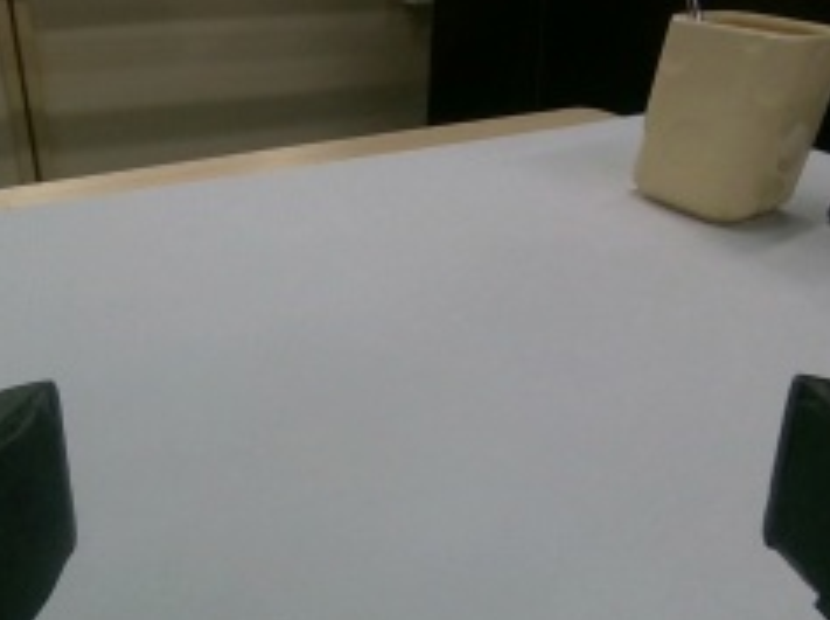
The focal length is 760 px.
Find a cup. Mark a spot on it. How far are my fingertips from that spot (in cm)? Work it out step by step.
Where the fingertips would meet: at (409, 412), depth ≈ 11.4 cm
Cup: at (747, 64), depth ≈ 41.1 cm
Ahead = object depth − fingertip depth = 41.1 − 11.4 = 29.7 cm
Right of the fingertips ≈ 21.0 cm
Down from the fingertips ≈ -16.9 cm
Total distance = √(ahead² + right² + down²) = √(29.7² + 21.0² + (-16.9)²) = 40.1 cm
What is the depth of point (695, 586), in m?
0.22
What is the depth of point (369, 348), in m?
0.32
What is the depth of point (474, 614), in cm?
20.3
